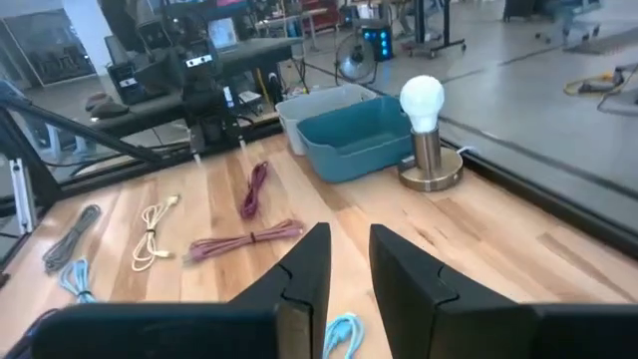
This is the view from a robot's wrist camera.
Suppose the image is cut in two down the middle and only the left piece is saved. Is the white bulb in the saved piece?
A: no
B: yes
A
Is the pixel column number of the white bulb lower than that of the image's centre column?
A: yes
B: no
B
